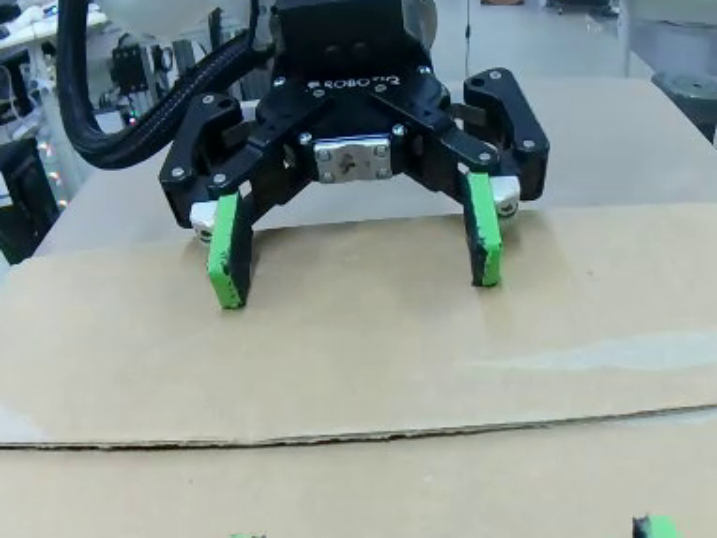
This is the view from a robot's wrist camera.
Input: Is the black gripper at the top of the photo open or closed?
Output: The gripper is open, with its two fingers spread apart.
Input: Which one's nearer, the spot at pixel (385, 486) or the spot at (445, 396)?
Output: the spot at pixel (385, 486)
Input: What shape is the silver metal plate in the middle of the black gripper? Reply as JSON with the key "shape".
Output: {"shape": "rectangular"}
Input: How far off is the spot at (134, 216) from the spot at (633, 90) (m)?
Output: about 0.526 m
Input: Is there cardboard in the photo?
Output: Yes, brown cardboard covers much of the surface in view.
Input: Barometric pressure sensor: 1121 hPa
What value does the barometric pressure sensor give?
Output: The barometric pressure sensor reads 1121 hPa.
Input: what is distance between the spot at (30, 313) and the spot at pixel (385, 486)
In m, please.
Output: about 0.157 m
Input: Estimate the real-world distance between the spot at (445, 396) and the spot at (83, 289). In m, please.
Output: about 0.153 m
